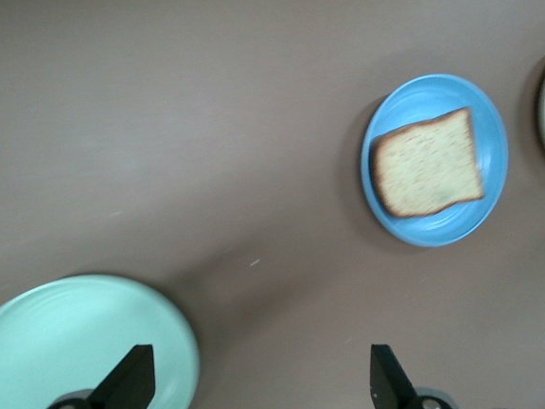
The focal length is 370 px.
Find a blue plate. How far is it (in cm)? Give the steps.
Location: (420, 101)
Endpoints: (434, 74), (434, 245)
Size in pixels = 245 − 74 = 171 px
Actual size ≈ 20.1 cm
Distance = focal length × actual size ÷ size in pixels = 370 × 20.1 ÷ 171 = 43.5 cm
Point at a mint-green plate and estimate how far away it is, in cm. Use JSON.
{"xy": [76, 346], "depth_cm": 35.3}
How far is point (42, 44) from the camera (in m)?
0.327
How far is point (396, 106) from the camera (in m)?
0.423
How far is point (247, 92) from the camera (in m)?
0.382
